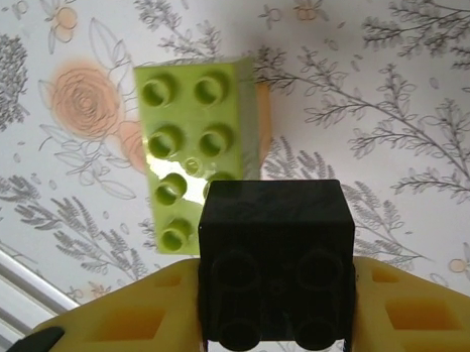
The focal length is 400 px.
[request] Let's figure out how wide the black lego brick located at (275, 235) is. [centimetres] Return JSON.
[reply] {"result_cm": 3.3}
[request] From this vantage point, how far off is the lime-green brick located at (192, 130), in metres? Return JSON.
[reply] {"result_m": 0.121}
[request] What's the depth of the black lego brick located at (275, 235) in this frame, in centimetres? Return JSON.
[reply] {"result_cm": 8.0}
